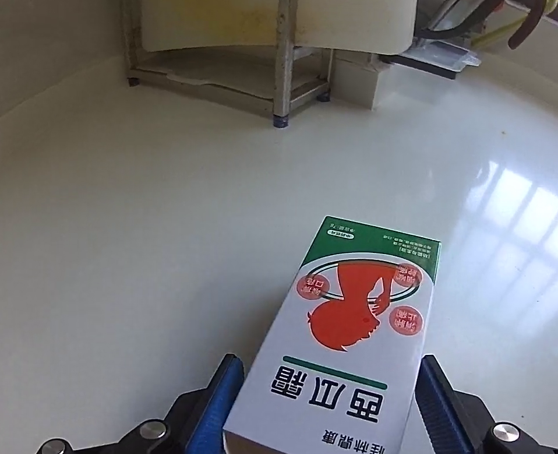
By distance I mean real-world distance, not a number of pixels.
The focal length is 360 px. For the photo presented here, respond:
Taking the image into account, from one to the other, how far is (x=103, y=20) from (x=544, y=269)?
0.46m

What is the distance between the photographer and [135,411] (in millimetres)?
125

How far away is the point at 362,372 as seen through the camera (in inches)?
3.78

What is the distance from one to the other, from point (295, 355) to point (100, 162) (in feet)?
0.75

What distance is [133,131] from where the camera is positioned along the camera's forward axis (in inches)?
11.32

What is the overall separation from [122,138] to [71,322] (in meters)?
0.18

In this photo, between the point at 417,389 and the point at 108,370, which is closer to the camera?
the point at 417,389

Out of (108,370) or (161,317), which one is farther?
(161,317)

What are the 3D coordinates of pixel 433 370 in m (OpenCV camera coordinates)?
(0.047, 0.044, 0.096)

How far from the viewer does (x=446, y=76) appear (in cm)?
29.3

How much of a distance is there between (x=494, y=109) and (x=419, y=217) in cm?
27.4

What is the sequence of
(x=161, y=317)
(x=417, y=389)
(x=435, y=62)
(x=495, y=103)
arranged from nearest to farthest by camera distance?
(x=417, y=389) < (x=161, y=317) < (x=435, y=62) < (x=495, y=103)

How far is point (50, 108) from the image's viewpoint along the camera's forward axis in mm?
301

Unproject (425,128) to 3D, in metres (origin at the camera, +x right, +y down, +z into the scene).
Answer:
(0.132, -0.095, 0.303)

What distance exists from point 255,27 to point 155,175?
135 mm

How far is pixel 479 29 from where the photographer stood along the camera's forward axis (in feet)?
1.37

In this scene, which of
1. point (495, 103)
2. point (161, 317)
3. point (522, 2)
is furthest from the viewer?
point (522, 2)

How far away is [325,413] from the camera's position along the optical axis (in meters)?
0.09

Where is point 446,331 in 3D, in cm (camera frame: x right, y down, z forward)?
(8.0, 5.0, 15.3)

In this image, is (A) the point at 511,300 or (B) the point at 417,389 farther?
(A) the point at 511,300

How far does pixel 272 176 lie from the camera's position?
0.24 meters

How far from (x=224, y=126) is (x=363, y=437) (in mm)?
258

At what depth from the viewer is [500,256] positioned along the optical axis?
190 millimetres
